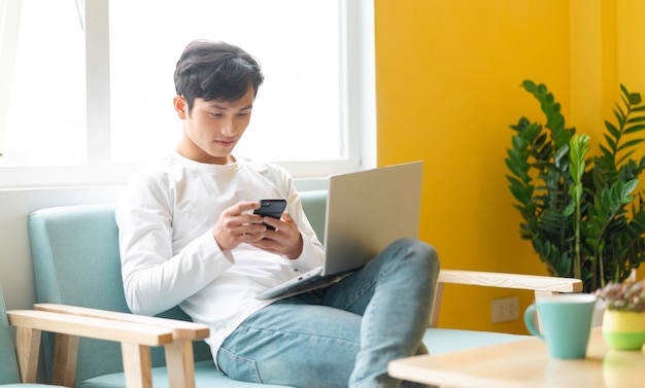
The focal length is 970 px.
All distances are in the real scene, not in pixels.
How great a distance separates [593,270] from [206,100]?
1.75 meters

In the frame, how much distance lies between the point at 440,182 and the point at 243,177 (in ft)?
3.94

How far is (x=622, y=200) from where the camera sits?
11.0 ft

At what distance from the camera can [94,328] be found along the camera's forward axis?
75.7 inches

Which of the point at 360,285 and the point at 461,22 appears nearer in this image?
the point at 360,285

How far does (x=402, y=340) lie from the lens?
5.84ft

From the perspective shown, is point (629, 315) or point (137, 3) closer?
point (629, 315)

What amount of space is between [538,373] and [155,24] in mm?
1728

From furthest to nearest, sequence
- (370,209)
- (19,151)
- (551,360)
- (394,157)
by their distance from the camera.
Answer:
(394,157), (19,151), (370,209), (551,360)

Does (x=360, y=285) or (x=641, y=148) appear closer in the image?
(x=360, y=285)

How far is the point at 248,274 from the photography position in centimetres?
233

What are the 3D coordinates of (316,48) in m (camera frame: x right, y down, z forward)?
(-0.02, -0.49, 3.26)

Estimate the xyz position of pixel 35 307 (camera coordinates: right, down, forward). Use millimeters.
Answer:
(-664, 262, 2236)

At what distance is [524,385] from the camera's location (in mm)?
1403

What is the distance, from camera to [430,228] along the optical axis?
3.47 m

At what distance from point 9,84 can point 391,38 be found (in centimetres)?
133

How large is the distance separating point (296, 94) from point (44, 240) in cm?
120

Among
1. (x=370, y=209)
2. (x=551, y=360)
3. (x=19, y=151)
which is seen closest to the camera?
(x=551, y=360)

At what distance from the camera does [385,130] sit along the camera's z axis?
3.28 meters

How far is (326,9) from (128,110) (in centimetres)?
86

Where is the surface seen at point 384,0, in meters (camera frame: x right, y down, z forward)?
(0.21, -0.65, 3.26)

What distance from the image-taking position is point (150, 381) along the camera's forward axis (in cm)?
182

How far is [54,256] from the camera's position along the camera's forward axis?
225 cm
